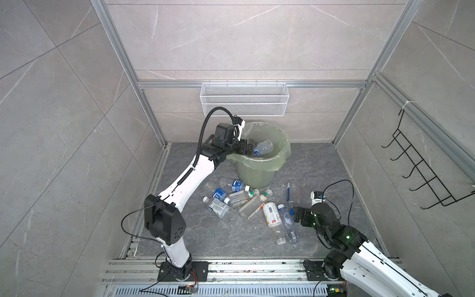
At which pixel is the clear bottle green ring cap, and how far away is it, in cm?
(236, 199), 90.2 cm
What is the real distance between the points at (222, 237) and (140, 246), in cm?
37.0
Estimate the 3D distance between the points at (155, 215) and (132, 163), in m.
0.53
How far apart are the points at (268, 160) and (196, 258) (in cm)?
54.0
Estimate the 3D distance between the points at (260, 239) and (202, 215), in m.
0.31
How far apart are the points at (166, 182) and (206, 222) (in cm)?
34.7
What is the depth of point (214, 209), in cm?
86.7
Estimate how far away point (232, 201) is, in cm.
89.8
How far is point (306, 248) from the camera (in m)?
0.81
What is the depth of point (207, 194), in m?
0.96
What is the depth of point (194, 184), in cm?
51.8
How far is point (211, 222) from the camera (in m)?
0.89
